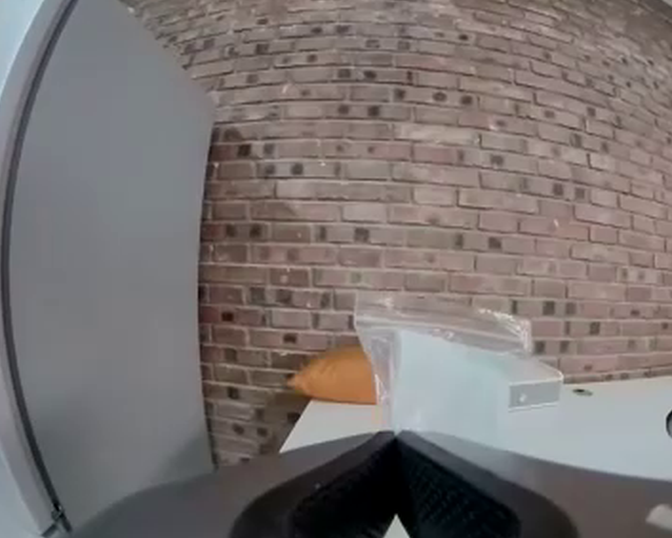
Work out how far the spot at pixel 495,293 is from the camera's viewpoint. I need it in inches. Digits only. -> 27.4
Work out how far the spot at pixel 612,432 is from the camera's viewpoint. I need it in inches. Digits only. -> 14.3
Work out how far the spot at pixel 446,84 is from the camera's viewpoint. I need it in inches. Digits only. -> 28.4
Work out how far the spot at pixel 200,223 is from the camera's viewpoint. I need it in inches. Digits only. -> 32.4
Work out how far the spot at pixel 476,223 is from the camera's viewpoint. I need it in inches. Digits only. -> 27.8
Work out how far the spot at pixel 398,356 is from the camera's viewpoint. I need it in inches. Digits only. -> 4.6
